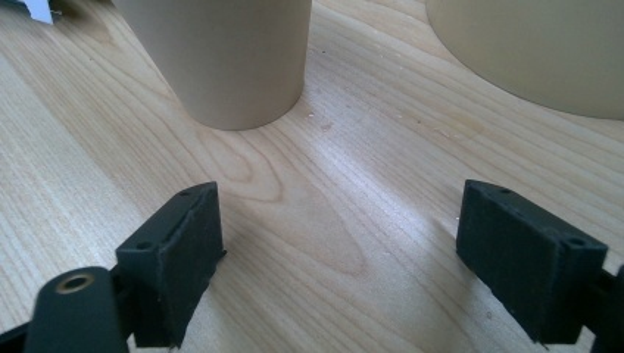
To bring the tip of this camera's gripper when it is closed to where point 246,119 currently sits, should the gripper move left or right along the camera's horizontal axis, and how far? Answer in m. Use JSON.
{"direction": "left", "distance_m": 0.033}

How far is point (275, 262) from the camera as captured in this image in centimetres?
10.0

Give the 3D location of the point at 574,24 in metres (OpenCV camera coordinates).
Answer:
(0.088, -0.051, 0.106)

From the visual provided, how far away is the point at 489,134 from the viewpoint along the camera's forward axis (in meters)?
0.12

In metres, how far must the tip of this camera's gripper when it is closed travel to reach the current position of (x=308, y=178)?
0.01

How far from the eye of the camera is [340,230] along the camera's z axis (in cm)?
10.5

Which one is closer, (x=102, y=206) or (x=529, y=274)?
(x=529, y=274)

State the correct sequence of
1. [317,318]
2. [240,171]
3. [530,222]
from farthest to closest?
[240,171], [317,318], [530,222]

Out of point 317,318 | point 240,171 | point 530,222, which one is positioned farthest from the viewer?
point 240,171

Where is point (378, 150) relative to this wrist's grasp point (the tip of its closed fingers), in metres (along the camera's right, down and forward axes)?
(0.017, -0.016, 0.009)

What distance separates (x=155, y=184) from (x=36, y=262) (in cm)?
4.2

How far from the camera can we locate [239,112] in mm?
116

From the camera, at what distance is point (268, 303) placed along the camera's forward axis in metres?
0.09

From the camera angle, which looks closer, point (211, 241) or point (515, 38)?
point (211, 241)

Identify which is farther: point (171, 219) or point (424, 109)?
point (424, 109)

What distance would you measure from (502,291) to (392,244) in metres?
0.04

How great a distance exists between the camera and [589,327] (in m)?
0.06

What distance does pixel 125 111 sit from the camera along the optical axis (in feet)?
0.43

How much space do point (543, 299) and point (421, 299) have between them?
0.04 m

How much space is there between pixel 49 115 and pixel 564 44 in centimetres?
19.9

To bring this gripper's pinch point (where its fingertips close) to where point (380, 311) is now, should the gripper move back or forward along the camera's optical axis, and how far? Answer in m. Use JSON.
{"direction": "back", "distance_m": 0.019}

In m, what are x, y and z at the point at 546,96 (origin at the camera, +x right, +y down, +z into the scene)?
(0.095, -0.032, 0.128)

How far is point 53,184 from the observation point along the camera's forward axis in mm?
114

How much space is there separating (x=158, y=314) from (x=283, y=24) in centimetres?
8.0

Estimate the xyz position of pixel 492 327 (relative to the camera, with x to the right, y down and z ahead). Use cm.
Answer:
(5.2, 4.3, 9.1)

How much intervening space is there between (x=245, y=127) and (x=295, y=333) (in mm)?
75

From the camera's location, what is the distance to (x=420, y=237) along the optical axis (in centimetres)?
10.4
